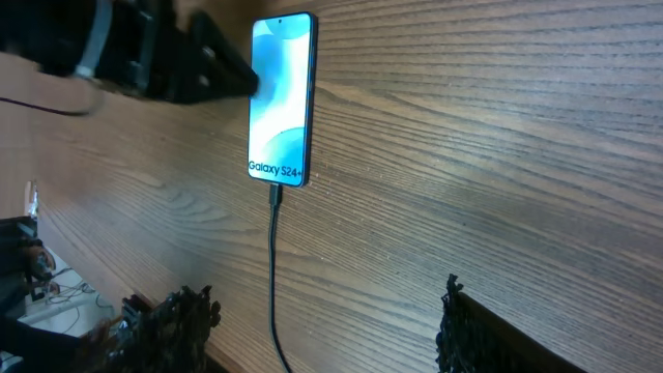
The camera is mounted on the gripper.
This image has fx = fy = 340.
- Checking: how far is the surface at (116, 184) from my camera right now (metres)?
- The surface at (116, 184) has a depth from the camera of 0.528 m.
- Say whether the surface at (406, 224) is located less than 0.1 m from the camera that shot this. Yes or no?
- No
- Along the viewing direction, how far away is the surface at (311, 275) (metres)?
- From the viewpoint of this photo, the surface at (311, 275) is 0.336 m away.
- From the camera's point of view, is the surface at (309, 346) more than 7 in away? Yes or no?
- Yes
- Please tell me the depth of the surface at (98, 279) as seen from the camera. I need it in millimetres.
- The surface at (98, 279) appears at a camera distance of 601 mm.
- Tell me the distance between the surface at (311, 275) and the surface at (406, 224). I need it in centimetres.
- The direct distance between the surface at (311, 275) and the surface at (406, 224) works out to 11.6 cm.
